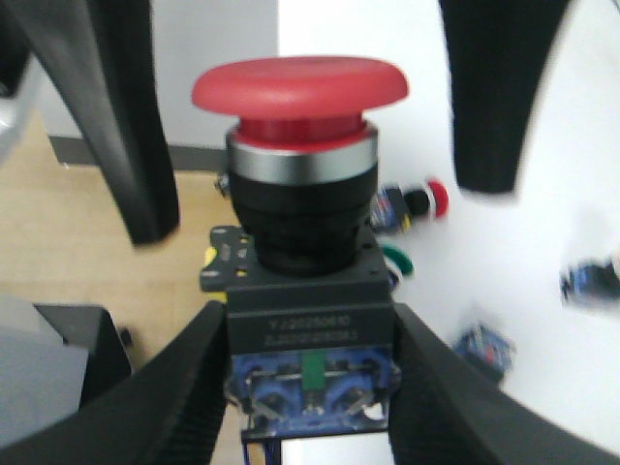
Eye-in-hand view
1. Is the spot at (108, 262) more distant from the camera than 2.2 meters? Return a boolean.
False
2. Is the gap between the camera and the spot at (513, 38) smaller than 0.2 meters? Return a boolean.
True
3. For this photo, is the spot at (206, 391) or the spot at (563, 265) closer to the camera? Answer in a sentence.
Of the spot at (563, 265) and the spot at (206, 391), the one nearer the lens is the spot at (206, 391).
